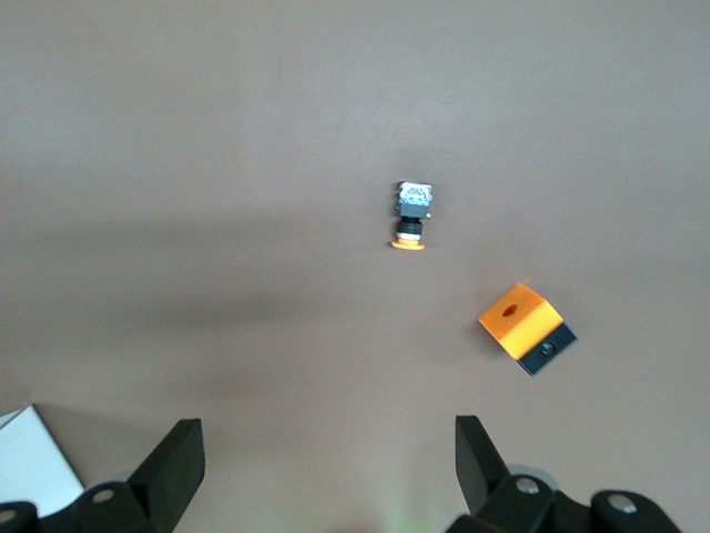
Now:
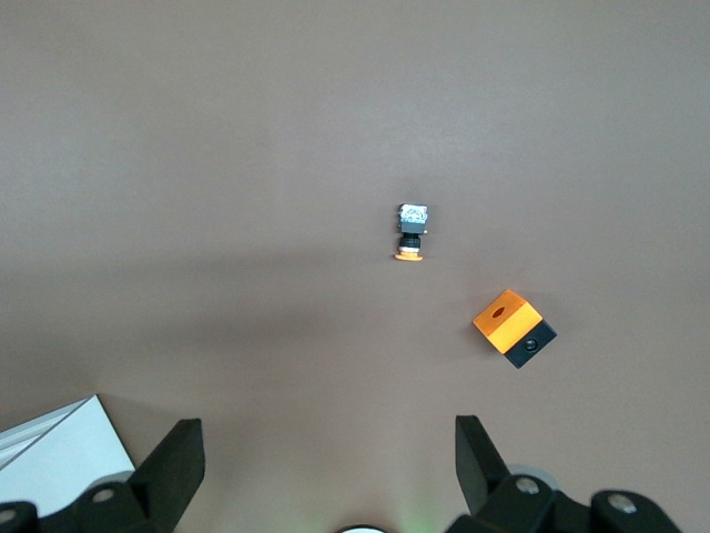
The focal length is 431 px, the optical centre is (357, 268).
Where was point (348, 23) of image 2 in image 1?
out of view
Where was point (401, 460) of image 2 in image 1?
[392, 471]
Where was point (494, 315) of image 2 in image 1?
[504, 314]
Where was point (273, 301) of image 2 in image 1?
[246, 295]
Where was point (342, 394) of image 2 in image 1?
[327, 401]
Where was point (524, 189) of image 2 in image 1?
[543, 166]
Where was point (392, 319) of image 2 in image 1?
[386, 316]
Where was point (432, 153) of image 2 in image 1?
[438, 121]
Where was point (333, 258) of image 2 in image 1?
[318, 245]
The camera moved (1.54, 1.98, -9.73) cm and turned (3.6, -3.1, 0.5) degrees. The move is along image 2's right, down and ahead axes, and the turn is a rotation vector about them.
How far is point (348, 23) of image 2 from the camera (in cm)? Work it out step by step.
Match in image 1: out of view, so can't triangulate
Depth ~ 56.4 cm
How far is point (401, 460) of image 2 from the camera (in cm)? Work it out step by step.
Match in image 1: (392, 471)
Lens distortion: small
With the camera's turn undone = (392, 471) rotated by (-3.6, 3.1, -0.5) degrees = (419, 506)
Disparity in y = 506 - 460 = 46 px
Pixels from centre = 506 - 268 = 238 px
Depth = (focal length * move down - pixels from centre * move ahead) / disparity = (431 * 1.98 - 238 * (-9.73)) / 46 = (853.38 - (-2315.74)) / 46 = 3169.12 / 46 = 68.9 cm
